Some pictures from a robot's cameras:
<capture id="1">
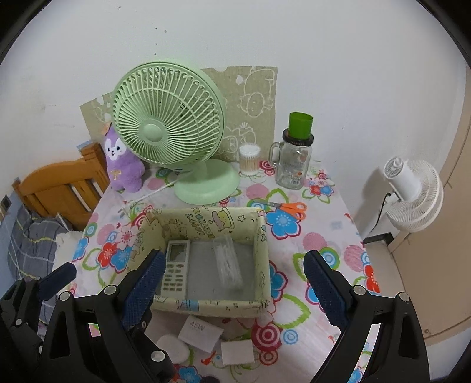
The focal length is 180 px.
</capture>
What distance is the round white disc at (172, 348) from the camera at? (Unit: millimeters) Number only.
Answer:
197
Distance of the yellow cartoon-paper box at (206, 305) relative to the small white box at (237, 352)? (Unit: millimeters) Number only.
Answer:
101
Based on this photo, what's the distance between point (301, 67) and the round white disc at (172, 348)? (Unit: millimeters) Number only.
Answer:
638
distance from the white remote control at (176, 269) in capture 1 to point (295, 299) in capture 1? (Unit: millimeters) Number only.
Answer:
208
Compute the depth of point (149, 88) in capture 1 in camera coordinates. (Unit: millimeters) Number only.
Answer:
195
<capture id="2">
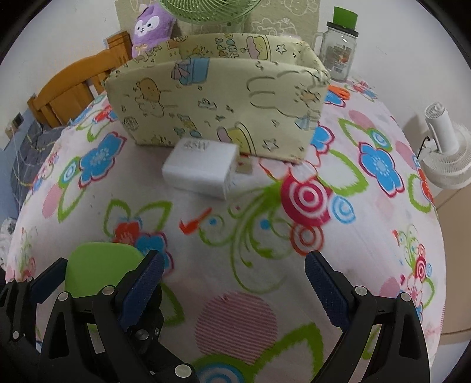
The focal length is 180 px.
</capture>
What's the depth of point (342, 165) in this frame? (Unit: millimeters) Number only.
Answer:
169
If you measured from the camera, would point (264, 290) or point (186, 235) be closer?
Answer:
point (264, 290)
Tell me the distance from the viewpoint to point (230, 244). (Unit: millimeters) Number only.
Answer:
135
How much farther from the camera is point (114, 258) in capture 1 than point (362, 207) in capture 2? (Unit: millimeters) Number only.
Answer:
181
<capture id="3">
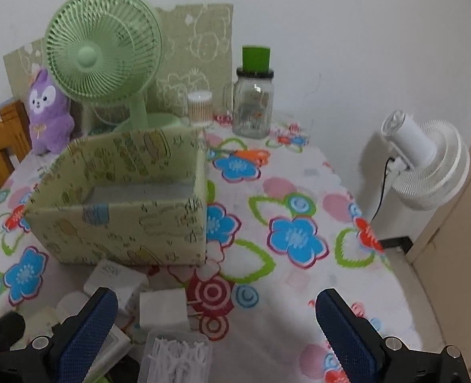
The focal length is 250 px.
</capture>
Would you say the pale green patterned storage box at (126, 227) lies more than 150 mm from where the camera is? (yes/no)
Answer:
Yes
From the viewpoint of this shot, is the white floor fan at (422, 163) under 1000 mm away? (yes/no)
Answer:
Yes
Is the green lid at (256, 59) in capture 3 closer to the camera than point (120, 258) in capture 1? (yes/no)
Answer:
No
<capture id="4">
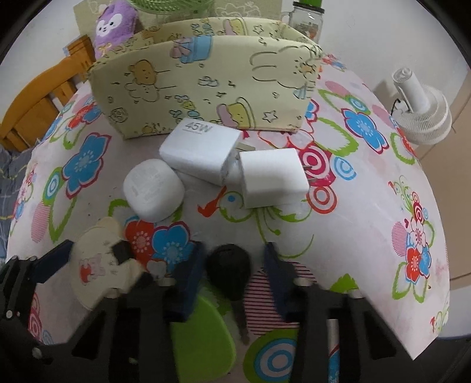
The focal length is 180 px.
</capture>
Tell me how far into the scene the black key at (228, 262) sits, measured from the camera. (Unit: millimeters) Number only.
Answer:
108
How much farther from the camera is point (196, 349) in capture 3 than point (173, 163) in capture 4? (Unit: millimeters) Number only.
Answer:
48
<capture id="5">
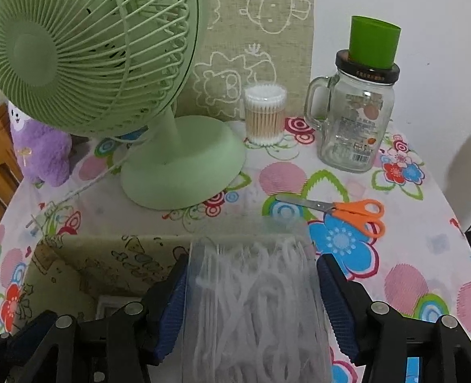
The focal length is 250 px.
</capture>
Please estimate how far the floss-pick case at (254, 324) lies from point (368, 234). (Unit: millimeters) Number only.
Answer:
189
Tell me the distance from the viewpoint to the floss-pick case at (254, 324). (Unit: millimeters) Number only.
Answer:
95
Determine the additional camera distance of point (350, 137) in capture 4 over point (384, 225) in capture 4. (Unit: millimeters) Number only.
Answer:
45
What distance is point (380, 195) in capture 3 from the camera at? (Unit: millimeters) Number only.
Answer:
647
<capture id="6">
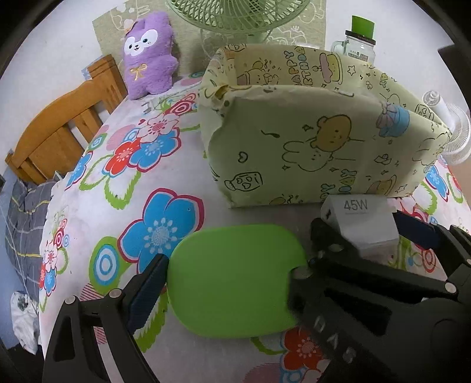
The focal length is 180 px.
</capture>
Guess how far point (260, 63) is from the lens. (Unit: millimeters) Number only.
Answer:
155
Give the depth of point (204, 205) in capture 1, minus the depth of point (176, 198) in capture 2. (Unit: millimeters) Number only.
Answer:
268
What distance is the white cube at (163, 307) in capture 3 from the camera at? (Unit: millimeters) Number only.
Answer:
200
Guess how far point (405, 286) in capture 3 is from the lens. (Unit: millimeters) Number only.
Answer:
1009
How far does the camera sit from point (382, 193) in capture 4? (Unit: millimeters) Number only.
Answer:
145
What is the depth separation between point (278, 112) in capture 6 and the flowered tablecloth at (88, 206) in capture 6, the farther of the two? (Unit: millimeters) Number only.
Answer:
101
